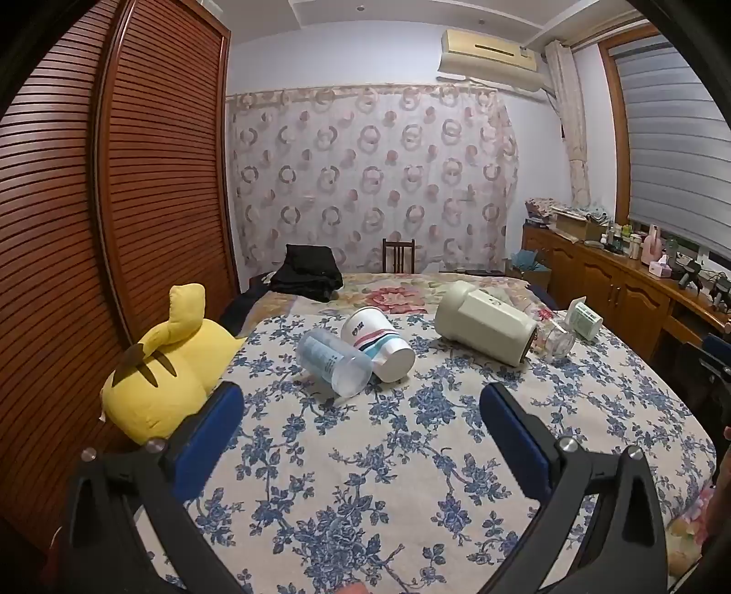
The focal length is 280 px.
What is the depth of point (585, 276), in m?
1.339
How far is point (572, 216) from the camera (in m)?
1.403
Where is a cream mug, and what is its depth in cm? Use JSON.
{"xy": [484, 322], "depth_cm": 34.7}
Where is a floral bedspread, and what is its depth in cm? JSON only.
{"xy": [366, 480], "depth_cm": 21.0}
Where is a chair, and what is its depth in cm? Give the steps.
Pixel: (398, 256)
Endpoints: (381, 256), (415, 256)
Size in pixels = 415 - 381 = 34 px
Real size ≈ 27.0 cm
Depth = focal length × real size / size in pixels = 280 × 27.0 / 34 = 222.4 cm
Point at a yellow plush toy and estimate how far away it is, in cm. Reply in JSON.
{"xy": [169, 370], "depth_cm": 49.6}
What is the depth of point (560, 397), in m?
0.278
